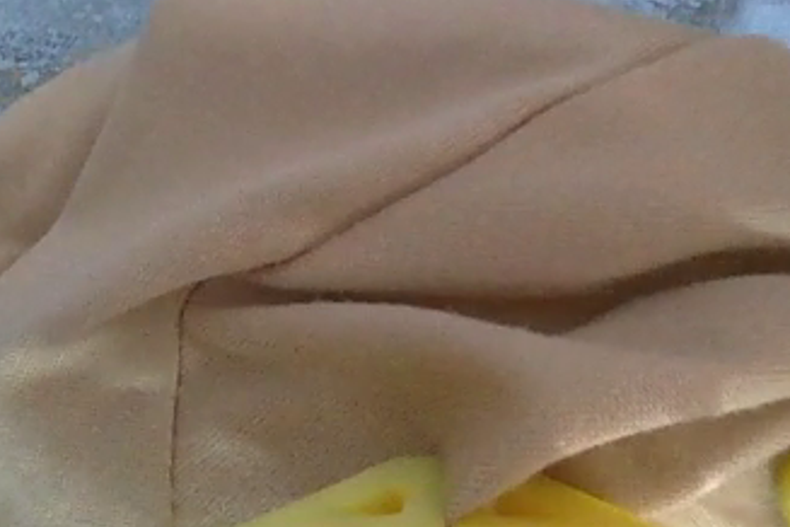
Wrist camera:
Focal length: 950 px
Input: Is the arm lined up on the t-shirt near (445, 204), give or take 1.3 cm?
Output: no
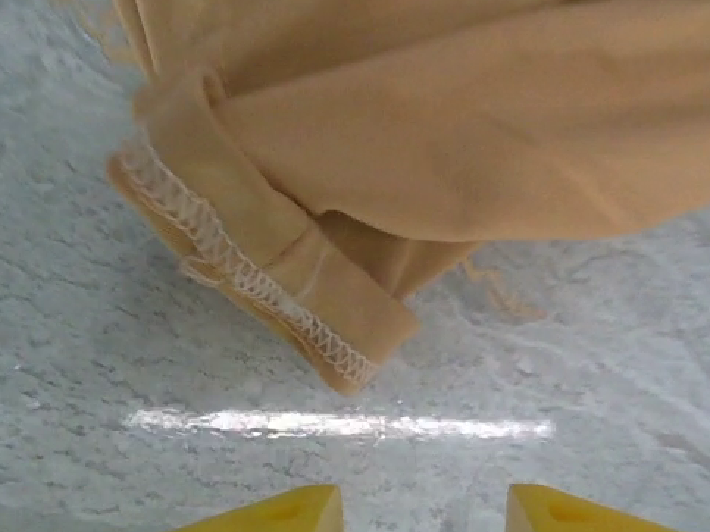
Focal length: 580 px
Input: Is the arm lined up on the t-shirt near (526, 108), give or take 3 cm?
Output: no
